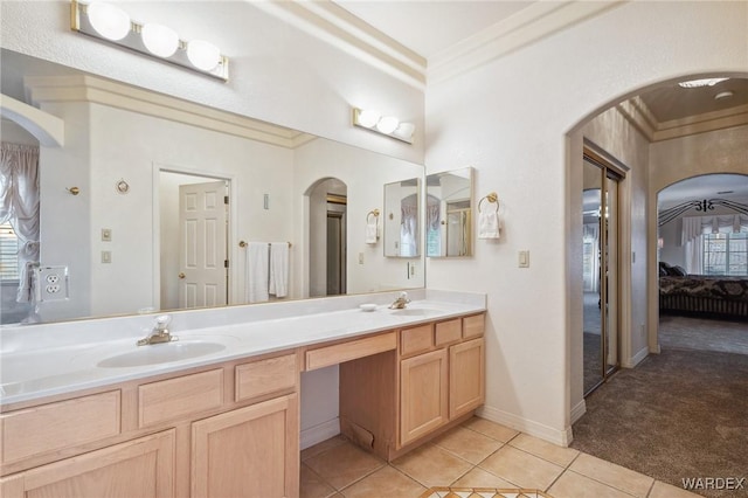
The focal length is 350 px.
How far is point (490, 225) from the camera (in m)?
2.46
